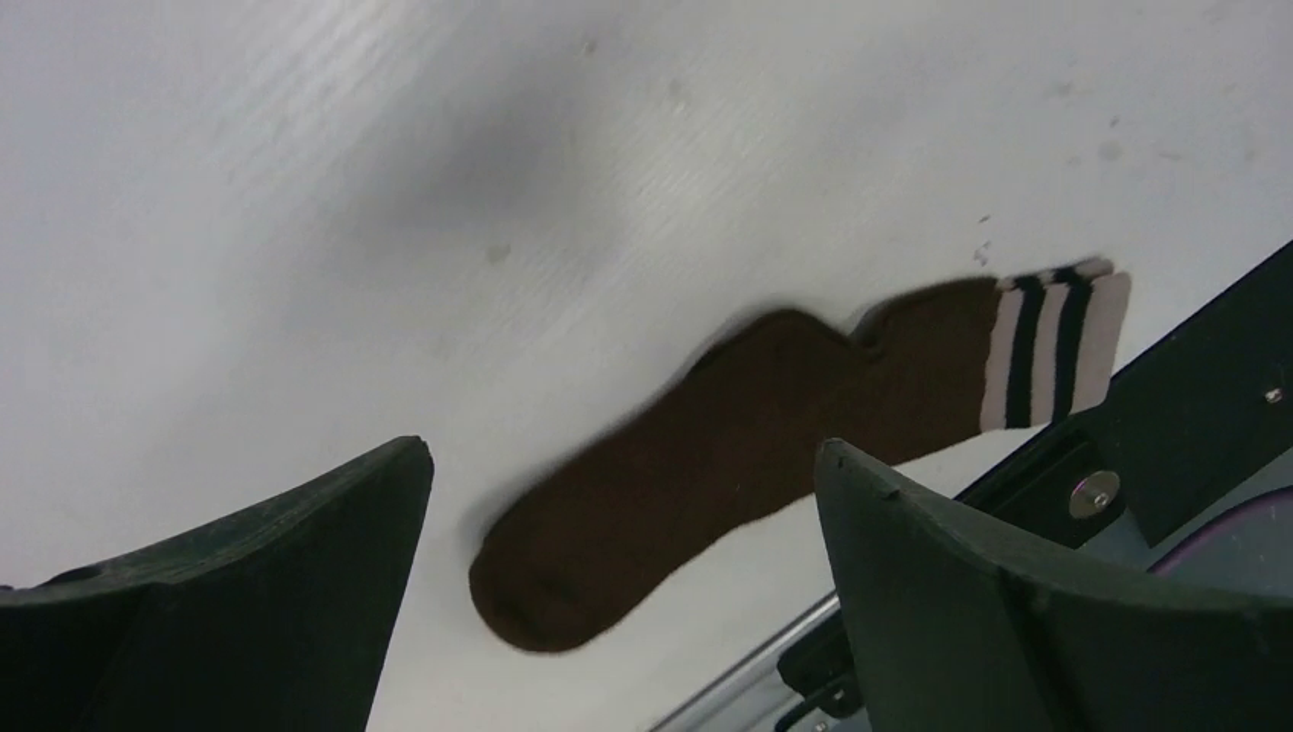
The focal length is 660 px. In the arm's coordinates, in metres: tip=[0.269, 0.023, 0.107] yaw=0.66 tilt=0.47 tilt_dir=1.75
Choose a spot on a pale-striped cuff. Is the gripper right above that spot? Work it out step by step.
Pale-striped cuff: pixel (1061, 308)
Where the gripper would land: (567, 296)
Offset right in the picture ~ 0.206 m
Offset up in the picture ~ -0.018 m
Picture right, in the arm's axes = (cos(yaw), sin(yaw)) = (cos(0.66), sin(0.66)) = (0.790, 0.613)
Picture up, in the arm's axes = (-sin(yaw), cos(yaw)) = (-0.613, 0.790)
Move = offset right * picture right + offset up * picture up = 0.206 * (0.790, 0.613) + (-0.018) * (-0.613, 0.790) = (0.174, 0.112) m
New position = tip + move = (0.269, 0.023) + (0.174, 0.112) = (0.443, 0.135) m
Distance to move = sqrt(0.174**2 + 0.112**2) = 0.207 m
Lined up (within 0.02 m)? 0.207 >= 0.02, so no
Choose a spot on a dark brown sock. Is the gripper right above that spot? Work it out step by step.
Dark brown sock: pixel (981, 354)
Where the gripper would land: (567, 296)
Offset right in the picture ~ 0.174 m
Offset up in the picture ~ -0.037 m
Picture right, in the arm's axes = (cos(yaw), sin(yaw)) = (cos(0.66), sin(0.66)) = (0.790, 0.613)
Picture up, in the arm's axes = (-sin(yaw), cos(yaw)) = (-0.613, 0.790)
Move = offset right * picture right + offset up * picture up = 0.174 * (0.790, 0.613) + (-0.037) * (-0.613, 0.790) = (0.160, 0.077) m
New position = tip + move = (0.269, 0.023) + (0.160, 0.077) = (0.429, 0.100) m
Distance to move = sqrt(0.160**2 + 0.077**2) = 0.178 m
Lined up (within 0.02 m)? 0.178 >= 0.02, so no
